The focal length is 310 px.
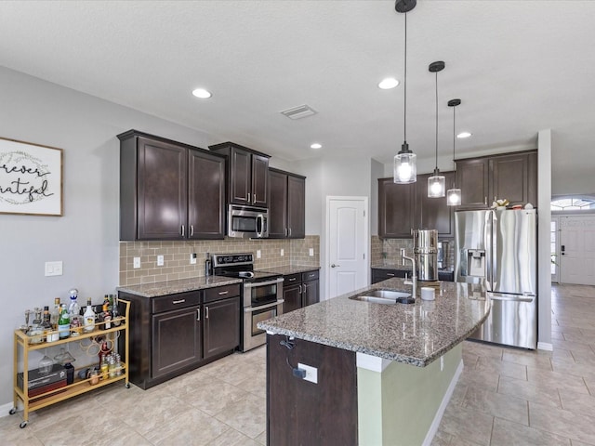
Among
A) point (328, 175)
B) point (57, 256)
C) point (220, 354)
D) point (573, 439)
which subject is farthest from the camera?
point (328, 175)

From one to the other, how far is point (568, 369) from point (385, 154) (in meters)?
3.51

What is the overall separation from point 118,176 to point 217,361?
224cm

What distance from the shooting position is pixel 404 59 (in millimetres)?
2287

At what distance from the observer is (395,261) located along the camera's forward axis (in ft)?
18.5

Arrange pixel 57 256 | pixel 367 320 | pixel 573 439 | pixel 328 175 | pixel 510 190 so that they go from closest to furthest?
pixel 367 320 → pixel 573 439 → pixel 57 256 → pixel 510 190 → pixel 328 175

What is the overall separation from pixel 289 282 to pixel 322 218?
4.27ft

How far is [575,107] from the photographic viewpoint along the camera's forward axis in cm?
314

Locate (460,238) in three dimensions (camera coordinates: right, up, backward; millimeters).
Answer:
(2251, -212, -4332)

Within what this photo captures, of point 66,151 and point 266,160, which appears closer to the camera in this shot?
point 66,151

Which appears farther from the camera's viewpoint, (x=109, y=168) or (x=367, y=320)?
(x=109, y=168)

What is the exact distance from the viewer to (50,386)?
2463 millimetres

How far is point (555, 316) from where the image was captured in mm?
5590

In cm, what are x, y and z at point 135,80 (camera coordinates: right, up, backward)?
(-137, 121, -265)

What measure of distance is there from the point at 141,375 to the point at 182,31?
2.85 m

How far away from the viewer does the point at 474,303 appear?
222 centimetres

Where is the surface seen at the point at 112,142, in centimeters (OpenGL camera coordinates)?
(-183, 80, -312)

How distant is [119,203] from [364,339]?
110 inches

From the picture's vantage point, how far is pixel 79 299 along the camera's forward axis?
2.86m

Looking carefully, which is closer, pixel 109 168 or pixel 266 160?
pixel 109 168

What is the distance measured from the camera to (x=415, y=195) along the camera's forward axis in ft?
17.2

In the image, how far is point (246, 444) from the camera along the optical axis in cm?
214

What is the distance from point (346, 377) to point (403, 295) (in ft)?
4.25
